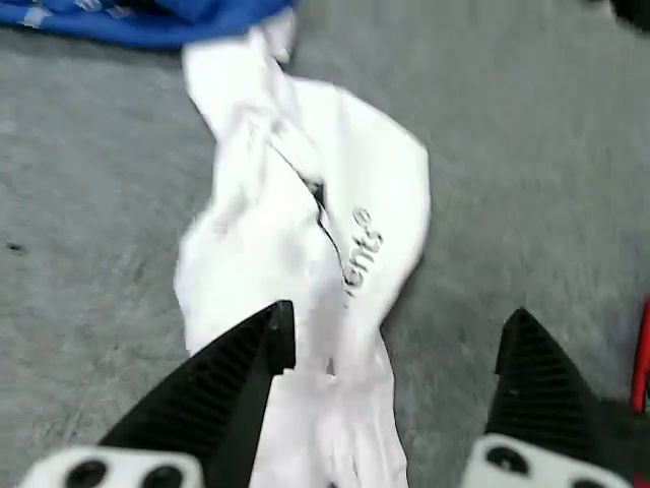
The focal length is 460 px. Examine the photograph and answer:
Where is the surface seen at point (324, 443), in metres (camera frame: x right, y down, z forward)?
(0.007, 0.125, 0.282)

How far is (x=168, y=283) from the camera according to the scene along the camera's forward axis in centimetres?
30.5

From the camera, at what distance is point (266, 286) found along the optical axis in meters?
0.281

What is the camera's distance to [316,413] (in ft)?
0.921

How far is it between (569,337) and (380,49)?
0.266 meters

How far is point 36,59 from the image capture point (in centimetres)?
32.9

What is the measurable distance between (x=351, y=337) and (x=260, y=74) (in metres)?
0.190

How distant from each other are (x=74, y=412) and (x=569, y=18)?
504 mm

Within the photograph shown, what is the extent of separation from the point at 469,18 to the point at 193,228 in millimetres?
298

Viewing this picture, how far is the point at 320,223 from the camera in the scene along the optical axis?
30.3 centimetres

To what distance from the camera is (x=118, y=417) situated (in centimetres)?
28.1

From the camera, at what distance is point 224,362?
103mm

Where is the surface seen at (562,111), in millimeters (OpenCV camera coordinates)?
(211, -108, 393)

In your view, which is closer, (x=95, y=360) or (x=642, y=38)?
(x=95, y=360)

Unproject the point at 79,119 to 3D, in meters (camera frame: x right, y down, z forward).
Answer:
(-0.163, -0.083, 0.323)

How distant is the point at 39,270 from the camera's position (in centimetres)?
29.4

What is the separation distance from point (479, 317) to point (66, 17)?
35.8cm

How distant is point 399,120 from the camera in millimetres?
366

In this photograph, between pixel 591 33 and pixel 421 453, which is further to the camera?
pixel 591 33

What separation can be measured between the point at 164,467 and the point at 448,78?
37.8 cm
